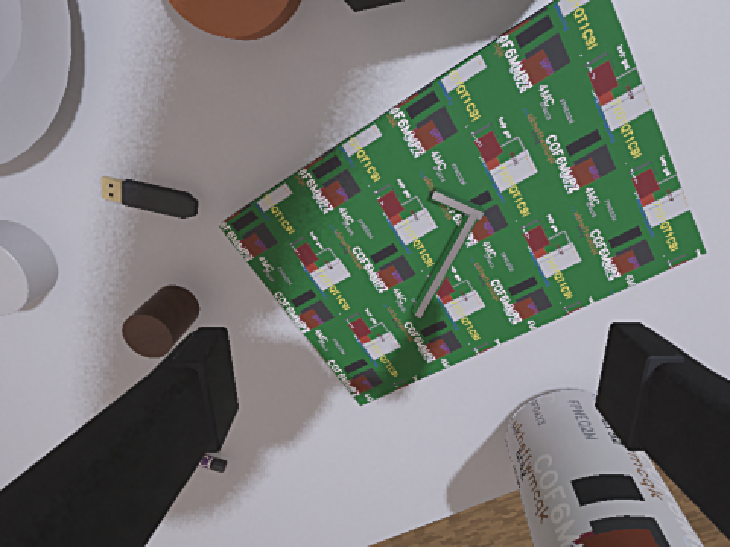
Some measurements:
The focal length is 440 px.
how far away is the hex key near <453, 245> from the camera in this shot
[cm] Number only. 22.2
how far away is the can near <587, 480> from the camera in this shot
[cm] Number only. 21.8
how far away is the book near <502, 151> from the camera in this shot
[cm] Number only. 20.7
